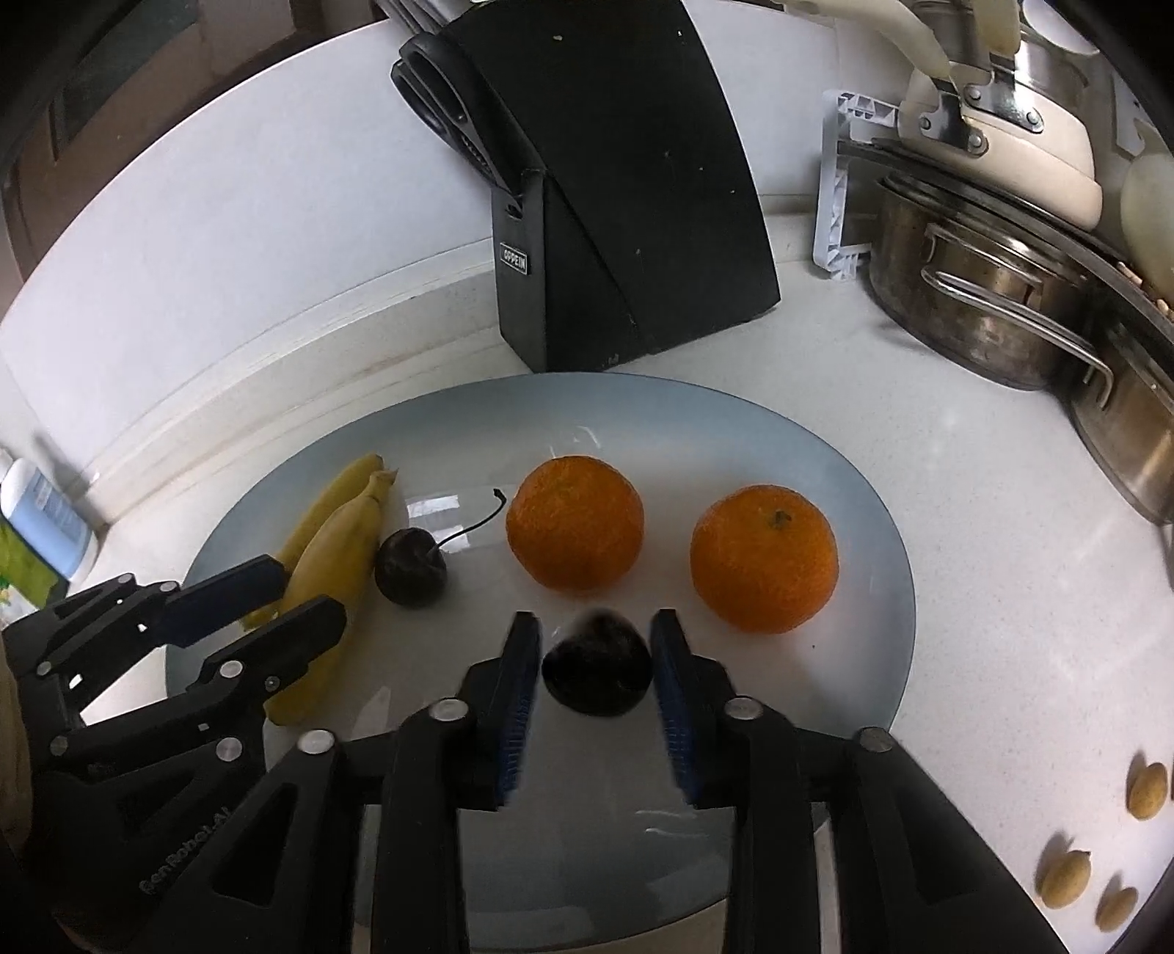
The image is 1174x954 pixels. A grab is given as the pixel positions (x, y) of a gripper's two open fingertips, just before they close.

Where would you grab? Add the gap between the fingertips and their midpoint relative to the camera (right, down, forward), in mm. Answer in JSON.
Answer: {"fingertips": [[500, 530], [665, 580]], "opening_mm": 64, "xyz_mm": [-6, 18, 158]}

